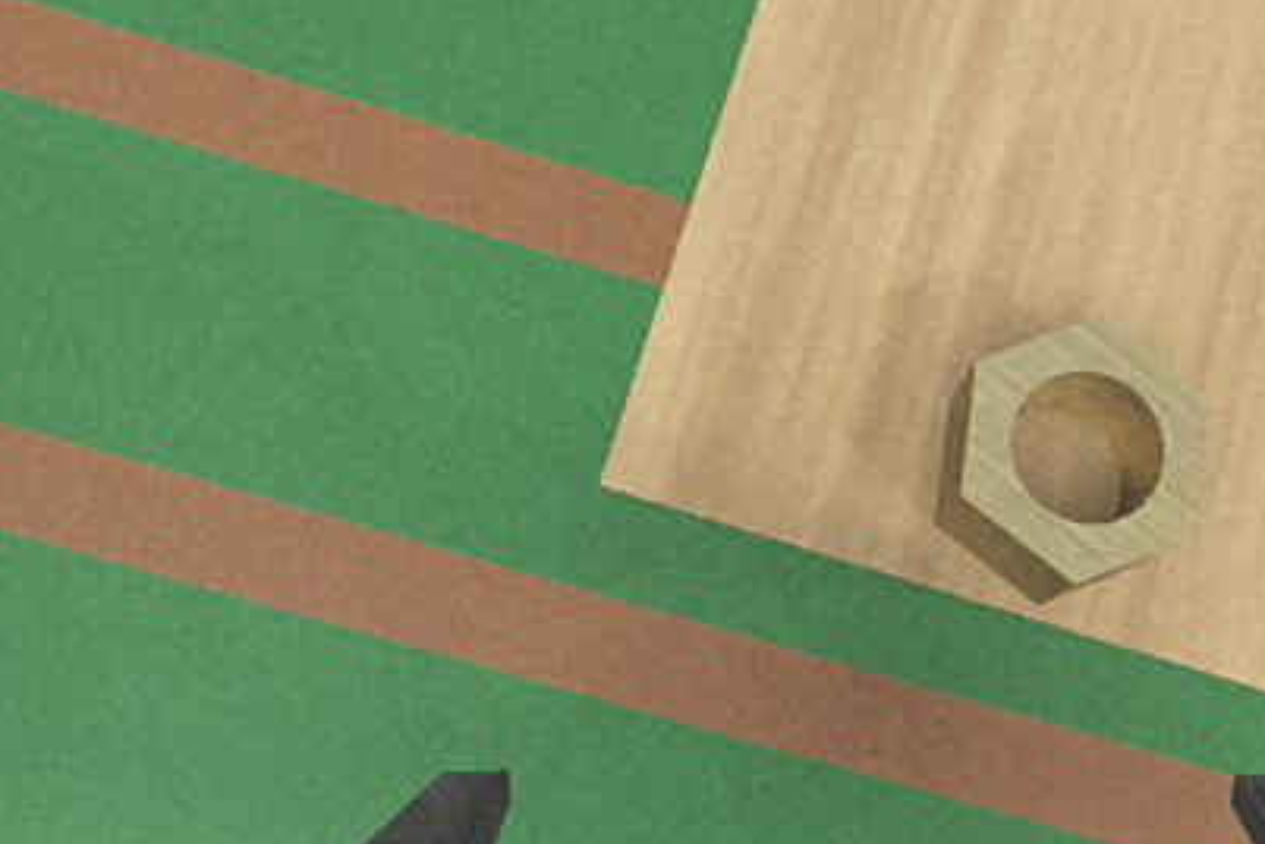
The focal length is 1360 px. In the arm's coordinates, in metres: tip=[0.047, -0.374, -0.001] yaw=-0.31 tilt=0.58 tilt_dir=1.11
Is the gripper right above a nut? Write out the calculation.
Nut: pixel (1121, 410)
Going straight down, the gripper lands at: (830, 795)
Error right in the image ≈ 0.039 m
Error up in the image ≈ 0.052 m
Image right, in the arm's axes = (cos(yaw), sin(yaw)) = (cos(-0.31), sin(-0.31)) = (0.952, -0.305)
Image up, in the arm's axes = (-sin(yaw), cos(yaw)) = (0.305, 0.952)
Move = error right × image right + error up × image up = 0.039 × (0.952, -0.305) + 0.052 × (0.305, 0.952) = (0.053, 0.038) m
Target = tip + move = (0.047, -0.374) + (0.053, 0.038) = (0.100, -0.336) m
Length of the move = √(0.053² + 0.038²) = 0.065 m
Lined up (within 0.02 m)? 0.065 ≥ 0.02, so no
